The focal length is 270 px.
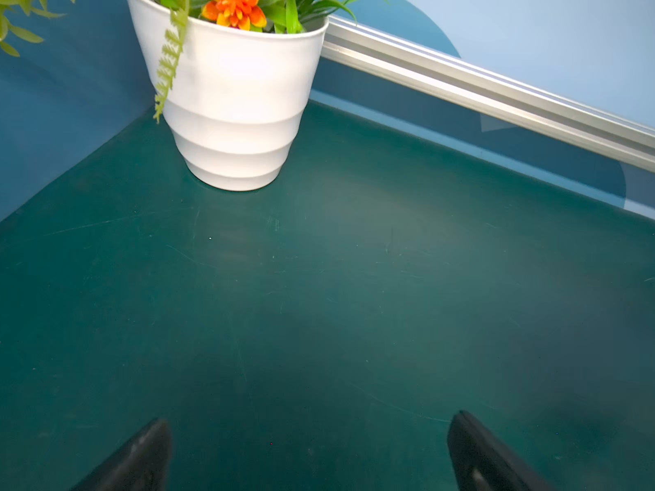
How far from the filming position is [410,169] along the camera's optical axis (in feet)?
1.071

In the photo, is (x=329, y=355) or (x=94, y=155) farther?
(x=94, y=155)

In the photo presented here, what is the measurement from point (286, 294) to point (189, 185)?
12.3 centimetres

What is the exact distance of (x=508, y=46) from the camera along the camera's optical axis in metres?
0.328

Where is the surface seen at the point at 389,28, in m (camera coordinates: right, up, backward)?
(0.069, 0.232, -0.332)

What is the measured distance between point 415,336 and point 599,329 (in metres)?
0.181

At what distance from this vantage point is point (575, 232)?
0.336 metres

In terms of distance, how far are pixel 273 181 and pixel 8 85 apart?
184mm

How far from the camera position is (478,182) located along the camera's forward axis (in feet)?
1.138

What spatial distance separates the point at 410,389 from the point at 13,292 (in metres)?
0.243

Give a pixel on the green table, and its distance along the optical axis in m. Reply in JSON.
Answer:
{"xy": [344, 298], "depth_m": 0.201}

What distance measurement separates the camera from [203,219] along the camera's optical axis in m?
0.209

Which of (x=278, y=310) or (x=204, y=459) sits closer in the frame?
(x=204, y=459)

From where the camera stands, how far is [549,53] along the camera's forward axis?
326mm

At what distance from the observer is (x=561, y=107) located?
316 millimetres

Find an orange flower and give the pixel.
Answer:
[234,11]

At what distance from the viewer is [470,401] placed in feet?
0.589

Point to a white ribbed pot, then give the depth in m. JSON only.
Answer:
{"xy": [236, 110], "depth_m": 0.177}

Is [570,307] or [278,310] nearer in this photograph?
[278,310]

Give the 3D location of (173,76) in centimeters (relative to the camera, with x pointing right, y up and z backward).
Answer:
(-8.9, 9.0, -15.5)
